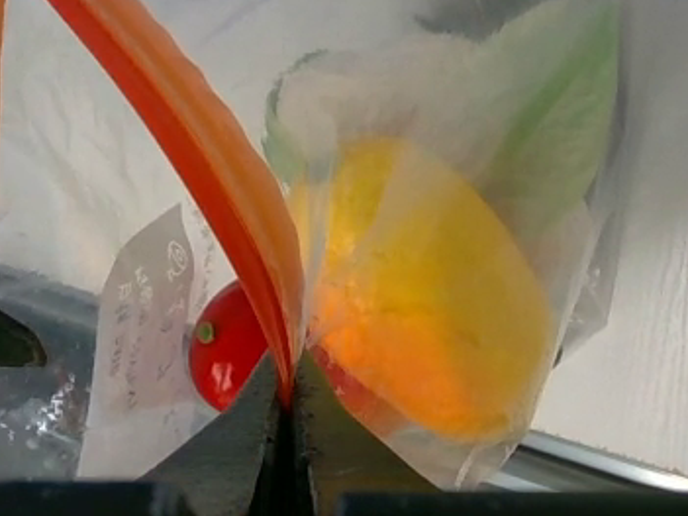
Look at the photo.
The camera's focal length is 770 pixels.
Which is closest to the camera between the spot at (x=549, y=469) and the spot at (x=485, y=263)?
Should be the spot at (x=485, y=263).
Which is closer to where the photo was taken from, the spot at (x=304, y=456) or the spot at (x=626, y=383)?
Looks like the spot at (x=304, y=456).
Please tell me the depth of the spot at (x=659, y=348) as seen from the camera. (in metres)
Maybe 0.341 meters.
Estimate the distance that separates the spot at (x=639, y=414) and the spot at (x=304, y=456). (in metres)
I'd say 0.294 meters.
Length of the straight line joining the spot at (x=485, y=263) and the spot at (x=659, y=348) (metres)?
That's roughly 0.139 meters.
